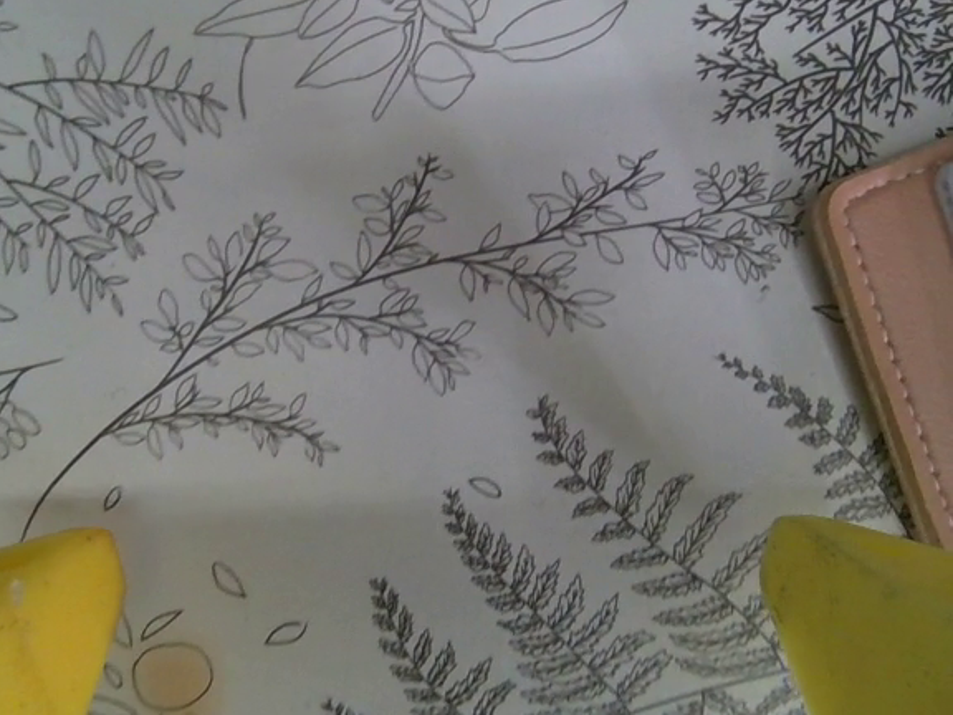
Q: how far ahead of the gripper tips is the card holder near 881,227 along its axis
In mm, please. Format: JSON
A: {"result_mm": 21}
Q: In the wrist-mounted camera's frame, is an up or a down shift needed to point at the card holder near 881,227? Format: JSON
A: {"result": "up"}
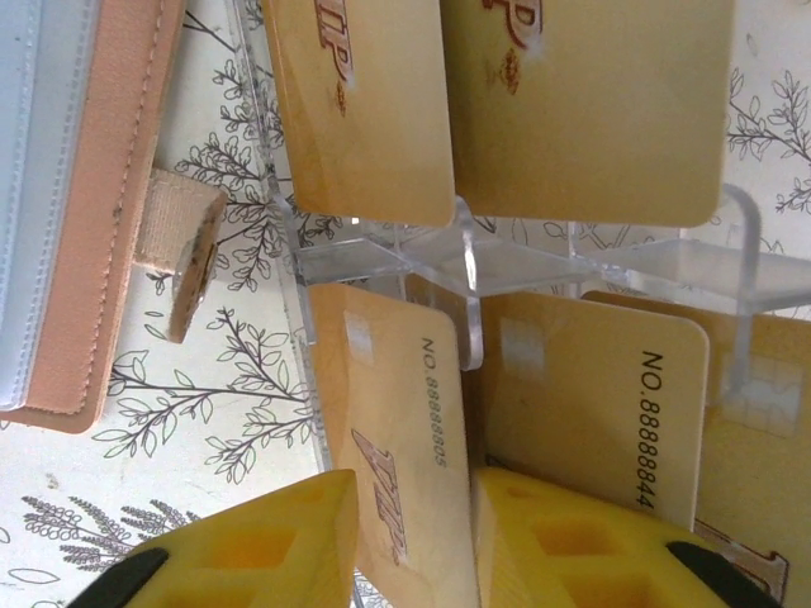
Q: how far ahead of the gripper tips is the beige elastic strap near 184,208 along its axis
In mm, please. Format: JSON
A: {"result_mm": 38}
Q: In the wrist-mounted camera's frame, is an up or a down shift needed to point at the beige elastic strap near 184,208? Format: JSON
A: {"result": "up"}
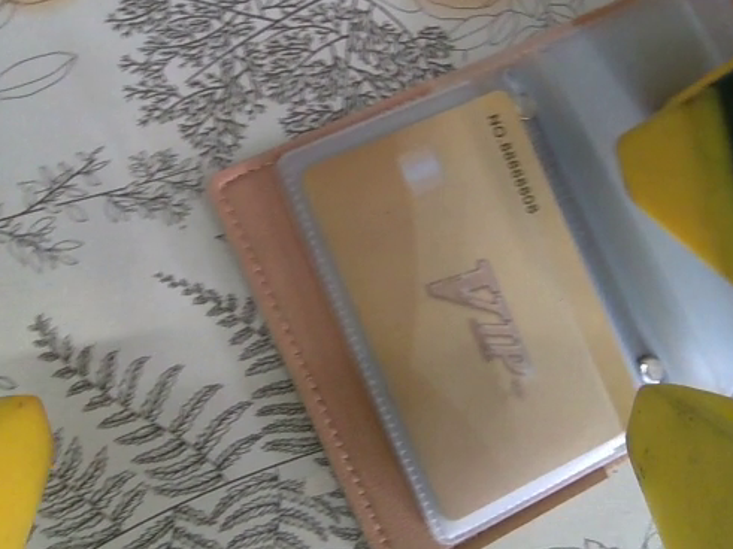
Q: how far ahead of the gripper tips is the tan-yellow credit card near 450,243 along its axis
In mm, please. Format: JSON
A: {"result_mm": 51}
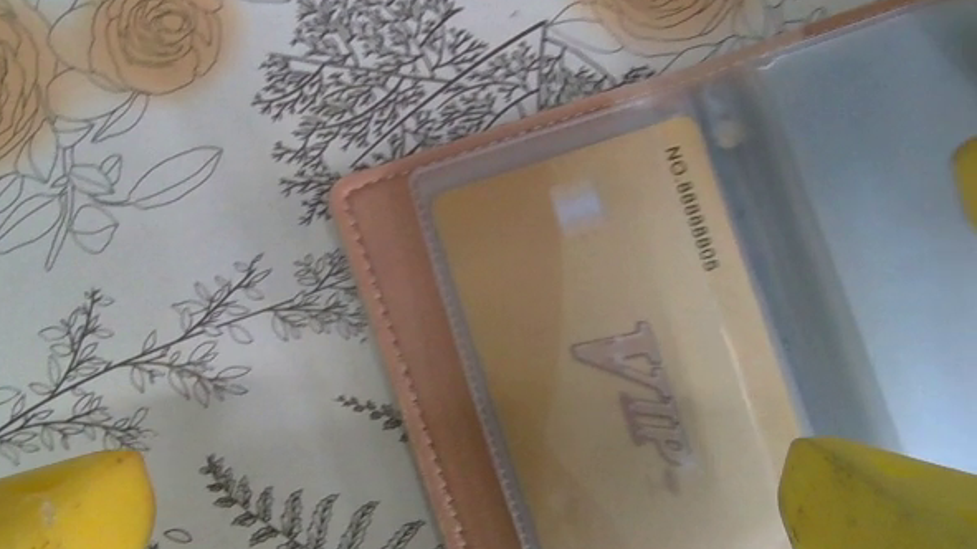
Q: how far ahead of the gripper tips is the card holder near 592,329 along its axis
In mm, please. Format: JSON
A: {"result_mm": 36}
